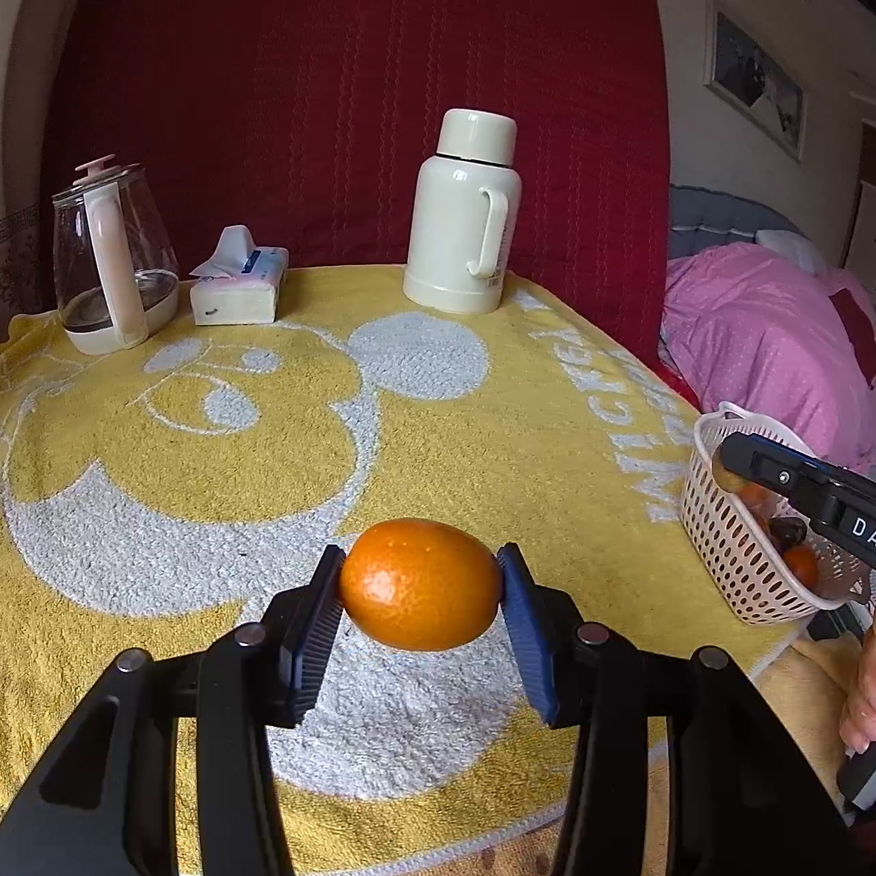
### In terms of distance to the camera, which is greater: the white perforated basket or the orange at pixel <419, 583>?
white perforated basket

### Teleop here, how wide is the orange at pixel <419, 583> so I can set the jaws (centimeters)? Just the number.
4.3

